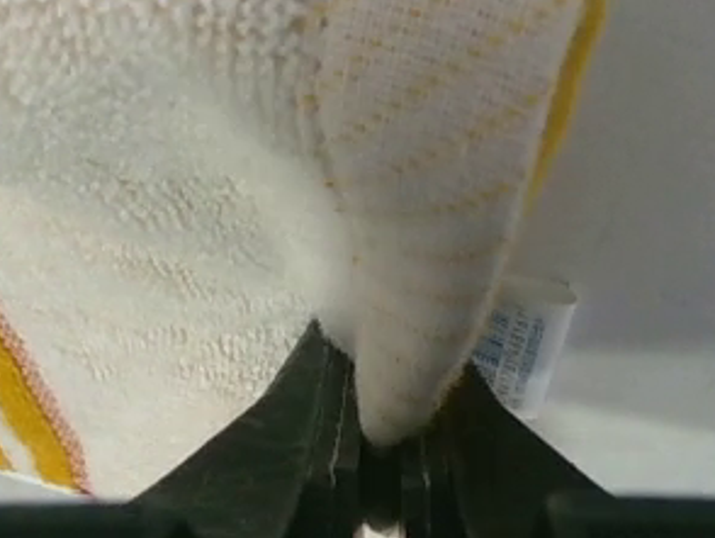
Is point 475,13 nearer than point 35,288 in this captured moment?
Yes

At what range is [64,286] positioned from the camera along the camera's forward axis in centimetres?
14.9

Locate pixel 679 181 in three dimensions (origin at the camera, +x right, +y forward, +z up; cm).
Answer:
(3.7, 10.7, 1.0)

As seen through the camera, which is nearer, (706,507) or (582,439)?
(706,507)

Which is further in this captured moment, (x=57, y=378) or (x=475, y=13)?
(x=57, y=378)

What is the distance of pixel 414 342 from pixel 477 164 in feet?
0.081

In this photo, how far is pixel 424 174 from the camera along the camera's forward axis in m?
0.088

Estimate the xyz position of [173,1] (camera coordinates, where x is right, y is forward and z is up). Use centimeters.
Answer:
(-1.6, 8.0, 2.3)

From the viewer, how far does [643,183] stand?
0.109m

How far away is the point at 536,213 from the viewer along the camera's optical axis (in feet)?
0.388

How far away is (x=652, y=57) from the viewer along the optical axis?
9.5 centimetres

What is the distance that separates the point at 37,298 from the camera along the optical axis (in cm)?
15.4

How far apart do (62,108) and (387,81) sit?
3.2 centimetres

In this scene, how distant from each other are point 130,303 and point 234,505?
0.074 m

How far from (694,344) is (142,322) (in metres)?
0.083

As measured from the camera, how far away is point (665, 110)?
0.327 feet

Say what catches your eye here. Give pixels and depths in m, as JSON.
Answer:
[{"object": "small label", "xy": [519, 349], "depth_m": 0.140}]

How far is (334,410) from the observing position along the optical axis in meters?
0.104
